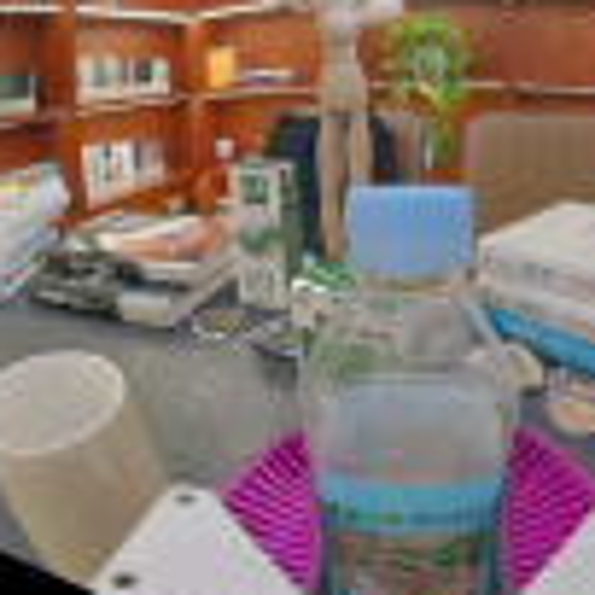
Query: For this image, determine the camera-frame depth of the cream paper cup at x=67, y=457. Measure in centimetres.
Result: 17.3
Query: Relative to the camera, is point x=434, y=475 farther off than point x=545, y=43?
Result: no
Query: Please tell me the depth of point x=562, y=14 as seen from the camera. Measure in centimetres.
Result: 176.6
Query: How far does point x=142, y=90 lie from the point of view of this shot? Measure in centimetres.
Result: 226.3
